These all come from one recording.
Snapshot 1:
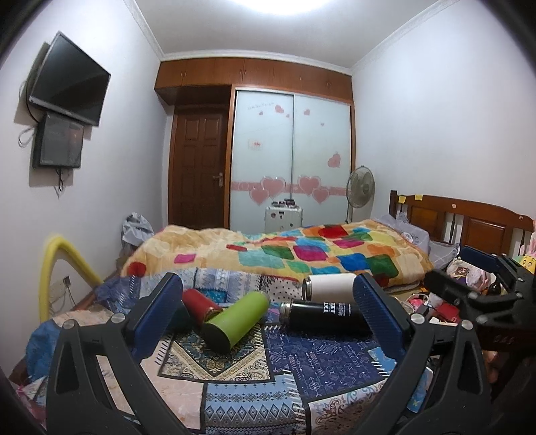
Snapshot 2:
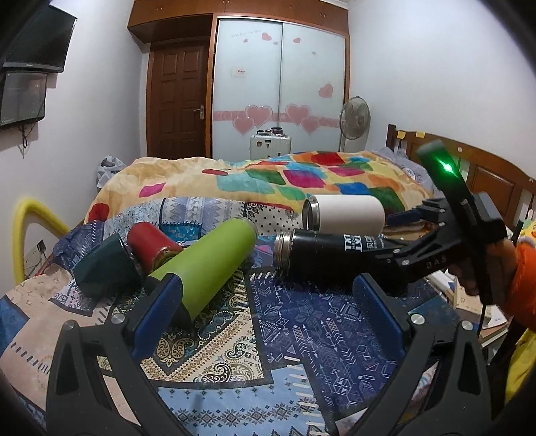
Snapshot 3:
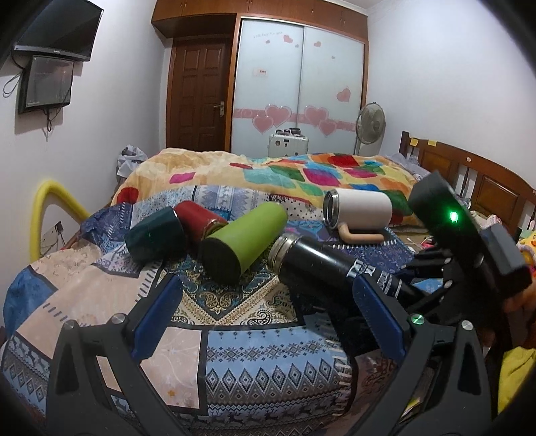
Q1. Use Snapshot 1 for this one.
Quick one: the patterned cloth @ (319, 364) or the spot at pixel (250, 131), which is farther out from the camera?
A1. spot at pixel (250, 131)

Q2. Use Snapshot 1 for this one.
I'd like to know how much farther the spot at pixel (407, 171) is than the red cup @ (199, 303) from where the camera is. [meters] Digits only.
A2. 1.09

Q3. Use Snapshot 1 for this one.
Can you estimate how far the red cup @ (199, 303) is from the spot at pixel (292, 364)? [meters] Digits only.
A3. 0.22

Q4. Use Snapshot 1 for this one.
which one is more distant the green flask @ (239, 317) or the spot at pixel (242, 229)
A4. spot at pixel (242, 229)

